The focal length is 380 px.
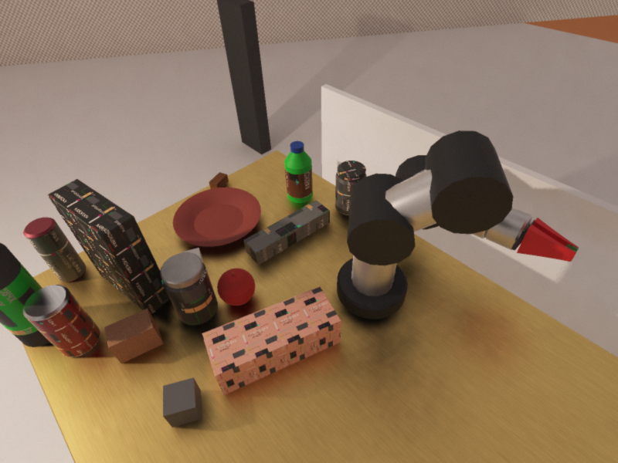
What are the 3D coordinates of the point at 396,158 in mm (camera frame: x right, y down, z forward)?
(232, -193, 1017)

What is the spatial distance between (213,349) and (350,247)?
0.846 ft

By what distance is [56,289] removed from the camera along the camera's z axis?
601 mm

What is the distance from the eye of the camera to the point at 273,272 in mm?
770

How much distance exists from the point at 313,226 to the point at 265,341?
31.3cm

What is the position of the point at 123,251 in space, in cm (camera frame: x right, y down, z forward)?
(-28.8, 3.2, 59.9)

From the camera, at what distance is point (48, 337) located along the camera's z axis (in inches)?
23.78

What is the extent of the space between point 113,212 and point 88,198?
0.212 feet

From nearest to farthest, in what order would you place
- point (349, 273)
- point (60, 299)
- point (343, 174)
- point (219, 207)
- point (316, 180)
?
point (60, 299) → point (349, 273) → point (343, 174) → point (219, 207) → point (316, 180)

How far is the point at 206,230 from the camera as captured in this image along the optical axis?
85.5 cm

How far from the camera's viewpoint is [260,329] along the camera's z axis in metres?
0.602

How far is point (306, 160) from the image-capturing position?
0.850m

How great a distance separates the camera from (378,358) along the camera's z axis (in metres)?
0.633

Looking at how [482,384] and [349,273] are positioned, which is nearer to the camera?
[482,384]

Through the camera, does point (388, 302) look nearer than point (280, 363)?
No

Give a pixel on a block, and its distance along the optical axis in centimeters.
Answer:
(219, 180), 94.9 centimeters

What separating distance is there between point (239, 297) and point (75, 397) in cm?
29.4

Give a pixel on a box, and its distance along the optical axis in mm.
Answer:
(133, 336), 616 mm

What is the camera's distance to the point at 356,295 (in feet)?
2.236
